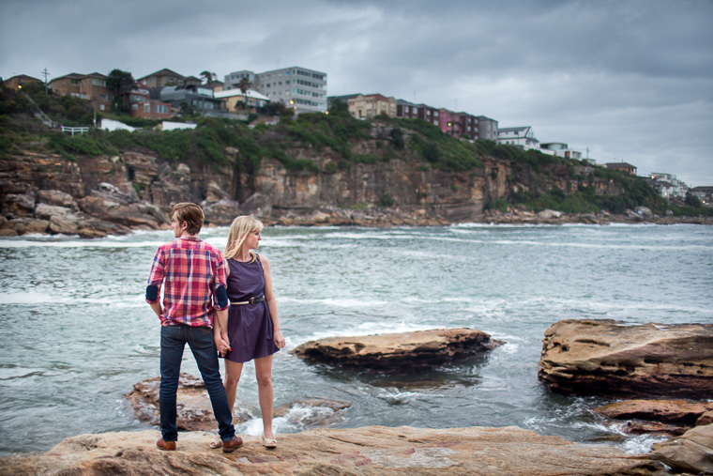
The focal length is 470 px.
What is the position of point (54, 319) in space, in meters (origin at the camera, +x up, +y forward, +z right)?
(-1.81, 10.40, -6.70)

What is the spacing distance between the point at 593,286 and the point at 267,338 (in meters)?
16.0

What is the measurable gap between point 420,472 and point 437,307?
388 inches

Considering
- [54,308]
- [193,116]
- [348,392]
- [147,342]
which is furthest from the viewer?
[193,116]

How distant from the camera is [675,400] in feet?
20.0

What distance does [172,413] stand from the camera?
11.7ft

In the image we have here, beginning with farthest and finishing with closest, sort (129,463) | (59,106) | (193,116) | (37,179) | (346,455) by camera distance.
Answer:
1. (193,116)
2. (59,106)
3. (37,179)
4. (346,455)
5. (129,463)

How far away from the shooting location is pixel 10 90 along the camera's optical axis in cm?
4866

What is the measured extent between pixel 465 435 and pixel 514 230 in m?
61.9

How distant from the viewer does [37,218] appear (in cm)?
3428

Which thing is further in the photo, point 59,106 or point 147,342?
point 59,106

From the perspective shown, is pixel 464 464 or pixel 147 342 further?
pixel 147 342

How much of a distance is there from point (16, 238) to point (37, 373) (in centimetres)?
2859

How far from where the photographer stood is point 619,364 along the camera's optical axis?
668 cm

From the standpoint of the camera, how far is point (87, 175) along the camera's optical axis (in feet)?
143

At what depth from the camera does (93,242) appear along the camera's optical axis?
29906mm

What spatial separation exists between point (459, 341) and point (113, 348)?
6254 mm

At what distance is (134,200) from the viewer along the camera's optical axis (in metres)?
45.1

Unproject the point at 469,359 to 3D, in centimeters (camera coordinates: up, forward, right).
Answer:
(-218, 842, 203)

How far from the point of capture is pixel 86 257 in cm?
2192

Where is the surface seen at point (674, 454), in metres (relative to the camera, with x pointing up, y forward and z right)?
(-1.60, 3.46, 2.35)

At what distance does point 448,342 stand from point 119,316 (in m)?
7.62
